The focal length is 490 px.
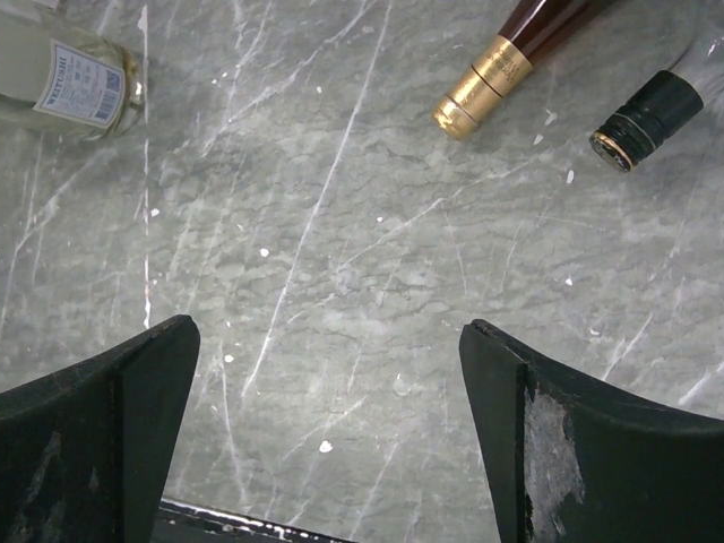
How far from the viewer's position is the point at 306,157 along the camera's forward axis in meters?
0.371

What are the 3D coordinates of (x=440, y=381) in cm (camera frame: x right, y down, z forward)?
(5.5, 7.8, 35.1)

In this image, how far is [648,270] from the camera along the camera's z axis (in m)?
0.307

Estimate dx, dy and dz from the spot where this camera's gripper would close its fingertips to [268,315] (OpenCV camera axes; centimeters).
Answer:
(-6.4, 1.7, 24.0)

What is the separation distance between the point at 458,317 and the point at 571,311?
0.073 m

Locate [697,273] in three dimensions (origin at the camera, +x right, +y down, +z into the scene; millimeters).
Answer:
(202, 1, 299)

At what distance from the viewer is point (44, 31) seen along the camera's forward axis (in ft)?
1.076

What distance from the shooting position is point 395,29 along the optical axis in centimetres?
34.5

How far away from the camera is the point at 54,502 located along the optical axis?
7.6 centimetres

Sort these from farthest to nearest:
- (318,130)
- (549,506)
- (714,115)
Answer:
1. (318,130)
2. (714,115)
3. (549,506)

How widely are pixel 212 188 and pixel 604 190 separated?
11.38 inches

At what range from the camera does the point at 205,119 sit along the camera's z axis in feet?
1.298

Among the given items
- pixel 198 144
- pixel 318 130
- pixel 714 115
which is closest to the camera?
pixel 714 115

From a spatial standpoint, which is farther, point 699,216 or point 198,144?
point 198,144

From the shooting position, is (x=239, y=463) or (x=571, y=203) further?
(x=239, y=463)

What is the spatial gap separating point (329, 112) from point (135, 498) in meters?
0.309

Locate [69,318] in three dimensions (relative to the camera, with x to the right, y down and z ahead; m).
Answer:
(-0.278, 0.044, 0.455)

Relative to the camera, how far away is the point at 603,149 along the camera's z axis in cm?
26.3

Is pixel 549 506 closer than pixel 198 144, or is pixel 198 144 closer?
pixel 549 506

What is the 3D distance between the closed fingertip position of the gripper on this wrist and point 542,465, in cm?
7.5

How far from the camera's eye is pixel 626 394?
0.297ft

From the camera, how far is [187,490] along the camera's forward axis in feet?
1.396

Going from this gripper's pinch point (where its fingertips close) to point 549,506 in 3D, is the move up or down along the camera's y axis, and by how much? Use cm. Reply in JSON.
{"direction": "down", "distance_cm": 2.3}

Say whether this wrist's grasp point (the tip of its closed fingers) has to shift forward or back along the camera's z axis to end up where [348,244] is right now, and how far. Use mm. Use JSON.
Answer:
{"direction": "forward", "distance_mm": 216}

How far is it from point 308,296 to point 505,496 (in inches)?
10.96

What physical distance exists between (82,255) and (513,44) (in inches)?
15.75
